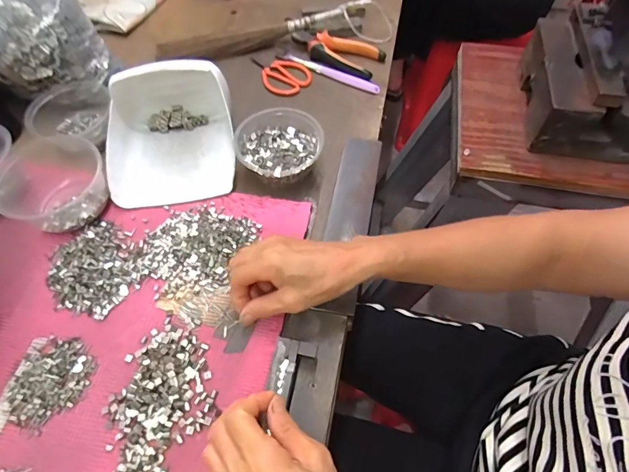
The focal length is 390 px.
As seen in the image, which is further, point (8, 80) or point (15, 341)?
point (8, 80)

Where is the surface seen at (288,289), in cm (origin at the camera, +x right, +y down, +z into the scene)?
(-2.3, 4.7, 34.8)

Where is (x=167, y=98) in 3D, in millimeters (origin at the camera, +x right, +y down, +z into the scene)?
(-202, -189, 540)

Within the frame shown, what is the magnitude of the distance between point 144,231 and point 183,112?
194 mm

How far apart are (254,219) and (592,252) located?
0.333 metres

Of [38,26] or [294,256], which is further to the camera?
[38,26]

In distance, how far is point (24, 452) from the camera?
33.9 centimetres

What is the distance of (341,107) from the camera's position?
1.922ft

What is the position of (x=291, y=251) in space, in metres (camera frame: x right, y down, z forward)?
(-0.020, 0.014, 0.349)

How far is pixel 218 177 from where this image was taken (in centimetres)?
48.8

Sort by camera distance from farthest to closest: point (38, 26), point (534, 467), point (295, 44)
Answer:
point (295, 44) > point (38, 26) > point (534, 467)

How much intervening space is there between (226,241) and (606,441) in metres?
0.363

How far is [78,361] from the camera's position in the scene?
377 millimetres

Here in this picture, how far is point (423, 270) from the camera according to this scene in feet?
1.206

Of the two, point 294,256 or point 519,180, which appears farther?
point 519,180

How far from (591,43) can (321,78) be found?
1.281 ft

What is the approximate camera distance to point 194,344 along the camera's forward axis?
38.3cm

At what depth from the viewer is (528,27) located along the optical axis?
1.101m

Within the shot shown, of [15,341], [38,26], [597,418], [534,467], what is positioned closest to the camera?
[597,418]

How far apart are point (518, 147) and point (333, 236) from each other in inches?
12.60

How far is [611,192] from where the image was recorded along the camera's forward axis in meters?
0.542

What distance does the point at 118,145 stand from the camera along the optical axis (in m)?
0.504

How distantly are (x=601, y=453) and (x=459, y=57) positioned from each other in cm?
65.3
